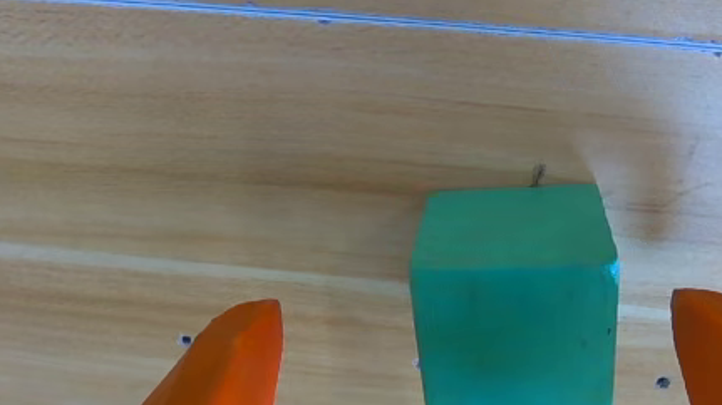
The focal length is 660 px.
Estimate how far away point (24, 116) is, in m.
0.16
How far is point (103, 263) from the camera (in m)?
0.18
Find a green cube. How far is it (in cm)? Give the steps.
Location: (516, 305)
Opposite edges: (412, 305), (617, 305)
Size in the image = 617 - 412 = 205 px
Physical size ≈ 3.9 cm
Distance = focal length · physical size / size in the image = 660 · 3.9 / 205 = 12.6 cm
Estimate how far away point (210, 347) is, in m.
0.11
